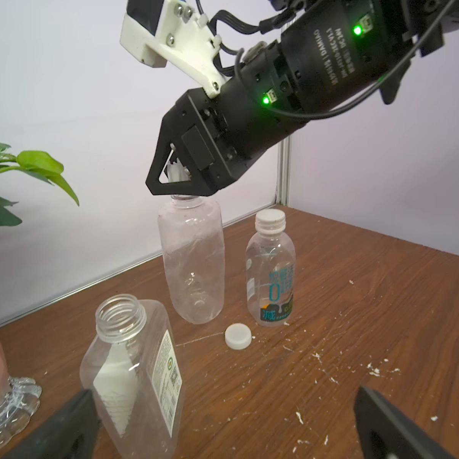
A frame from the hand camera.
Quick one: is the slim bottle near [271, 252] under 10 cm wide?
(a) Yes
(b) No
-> a
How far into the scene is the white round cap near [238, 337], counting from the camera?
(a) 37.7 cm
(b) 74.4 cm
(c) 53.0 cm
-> a
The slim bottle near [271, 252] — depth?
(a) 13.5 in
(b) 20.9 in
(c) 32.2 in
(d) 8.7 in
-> a
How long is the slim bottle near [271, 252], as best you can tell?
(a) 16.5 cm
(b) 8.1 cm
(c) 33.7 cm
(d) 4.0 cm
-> a
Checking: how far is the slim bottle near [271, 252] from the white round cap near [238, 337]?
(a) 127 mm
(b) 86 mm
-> a
